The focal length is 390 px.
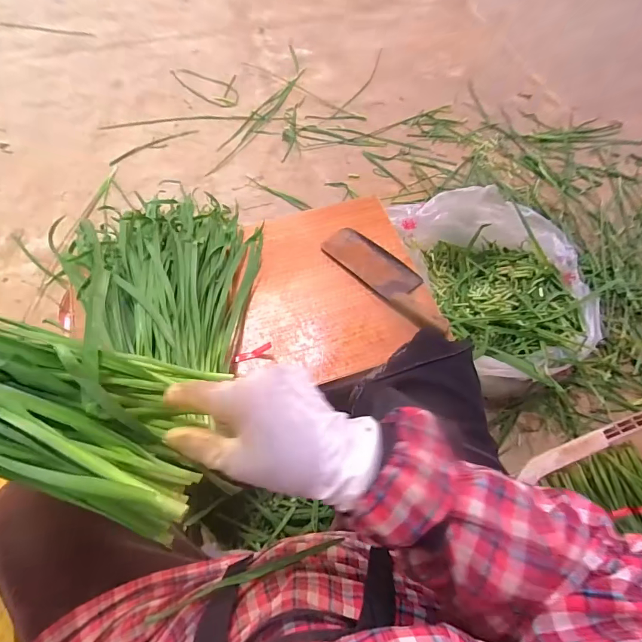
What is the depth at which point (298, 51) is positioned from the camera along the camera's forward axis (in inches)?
60.95

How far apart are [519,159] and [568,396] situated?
81.0cm

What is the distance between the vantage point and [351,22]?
1653mm

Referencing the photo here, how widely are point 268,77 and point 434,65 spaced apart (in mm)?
680

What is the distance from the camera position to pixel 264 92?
1.41 m

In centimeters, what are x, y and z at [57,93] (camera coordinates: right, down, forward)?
(-94.7, -81.6, 138.5)

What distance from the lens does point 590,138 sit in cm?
135.1

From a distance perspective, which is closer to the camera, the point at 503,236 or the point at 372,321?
the point at 372,321

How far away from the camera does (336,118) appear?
4.512ft

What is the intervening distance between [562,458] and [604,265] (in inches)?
32.29

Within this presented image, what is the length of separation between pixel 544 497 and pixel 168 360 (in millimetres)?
473

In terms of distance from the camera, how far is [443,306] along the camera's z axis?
97.6 centimetres

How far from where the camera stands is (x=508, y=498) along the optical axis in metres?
0.26

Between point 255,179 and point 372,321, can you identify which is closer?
point 372,321

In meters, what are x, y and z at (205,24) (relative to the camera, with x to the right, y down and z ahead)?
(-0.488, -1.249, 1.627)

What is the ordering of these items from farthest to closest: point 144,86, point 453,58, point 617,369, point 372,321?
point 453,58
point 144,86
point 617,369
point 372,321

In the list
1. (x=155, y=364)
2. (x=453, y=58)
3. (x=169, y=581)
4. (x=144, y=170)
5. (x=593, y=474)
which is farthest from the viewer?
(x=453, y=58)

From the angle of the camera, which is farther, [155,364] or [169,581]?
[169,581]

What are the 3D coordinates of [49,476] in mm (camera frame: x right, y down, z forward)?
(-164, 94, 233)

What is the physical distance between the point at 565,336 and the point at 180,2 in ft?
6.62

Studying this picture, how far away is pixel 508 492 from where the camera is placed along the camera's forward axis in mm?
266

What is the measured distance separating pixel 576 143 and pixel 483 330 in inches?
36.51

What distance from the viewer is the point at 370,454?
25.1 centimetres
